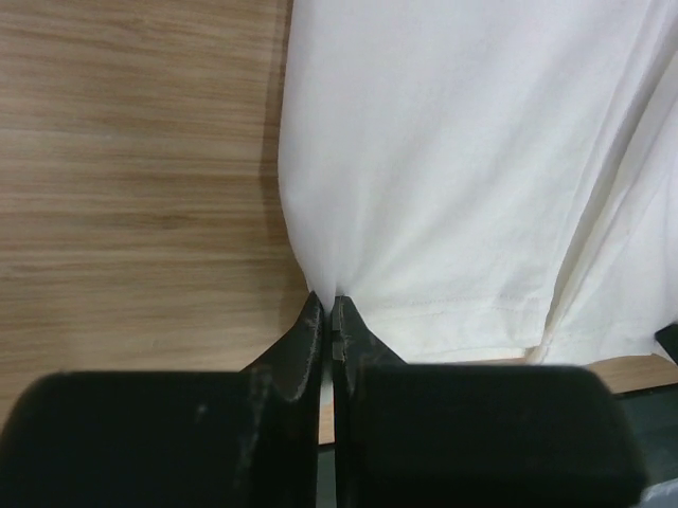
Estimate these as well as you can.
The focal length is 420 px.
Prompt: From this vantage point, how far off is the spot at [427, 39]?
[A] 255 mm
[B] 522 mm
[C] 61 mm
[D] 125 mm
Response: [D] 125 mm

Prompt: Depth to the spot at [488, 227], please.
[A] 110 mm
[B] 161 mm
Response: [B] 161 mm

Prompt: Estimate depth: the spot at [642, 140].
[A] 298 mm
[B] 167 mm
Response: [B] 167 mm

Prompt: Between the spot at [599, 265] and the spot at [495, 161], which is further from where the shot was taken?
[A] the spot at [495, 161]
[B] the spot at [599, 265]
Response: [B] the spot at [599, 265]

